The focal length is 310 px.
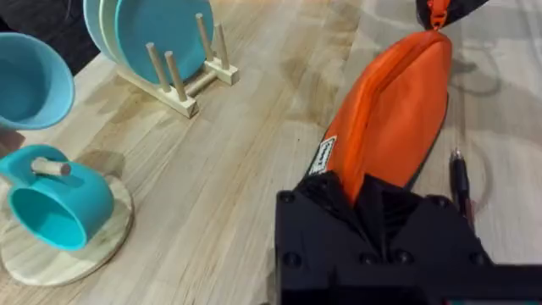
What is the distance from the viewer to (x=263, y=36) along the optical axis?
42.4 cm

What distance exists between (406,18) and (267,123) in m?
0.282

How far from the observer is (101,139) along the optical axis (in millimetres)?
320

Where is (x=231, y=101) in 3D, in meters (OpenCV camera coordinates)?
(-0.042, -0.062, 0.350)

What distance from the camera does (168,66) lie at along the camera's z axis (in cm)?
29.4

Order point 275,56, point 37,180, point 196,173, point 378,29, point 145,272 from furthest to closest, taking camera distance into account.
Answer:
point 378,29 → point 275,56 → point 196,173 → point 145,272 → point 37,180

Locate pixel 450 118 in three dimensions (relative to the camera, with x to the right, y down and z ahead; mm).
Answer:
(193, -40, 327)

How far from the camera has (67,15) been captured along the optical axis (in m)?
2.072

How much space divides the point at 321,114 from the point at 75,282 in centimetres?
26.7

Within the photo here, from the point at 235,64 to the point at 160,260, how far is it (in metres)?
0.249

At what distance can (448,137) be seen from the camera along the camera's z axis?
31.1cm

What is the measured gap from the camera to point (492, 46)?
0.400 metres

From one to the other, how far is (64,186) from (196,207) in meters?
0.107

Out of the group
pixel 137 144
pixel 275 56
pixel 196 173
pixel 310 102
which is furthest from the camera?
pixel 275 56

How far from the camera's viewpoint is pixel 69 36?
76.10 inches

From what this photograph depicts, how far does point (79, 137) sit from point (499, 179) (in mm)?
412

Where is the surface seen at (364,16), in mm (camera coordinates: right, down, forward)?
(140, -202, 449)

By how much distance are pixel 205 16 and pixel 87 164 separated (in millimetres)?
200

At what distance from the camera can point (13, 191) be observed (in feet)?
0.622

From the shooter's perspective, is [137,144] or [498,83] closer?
[137,144]

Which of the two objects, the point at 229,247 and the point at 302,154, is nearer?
the point at 229,247

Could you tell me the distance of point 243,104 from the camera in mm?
346

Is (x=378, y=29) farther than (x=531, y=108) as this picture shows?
Yes
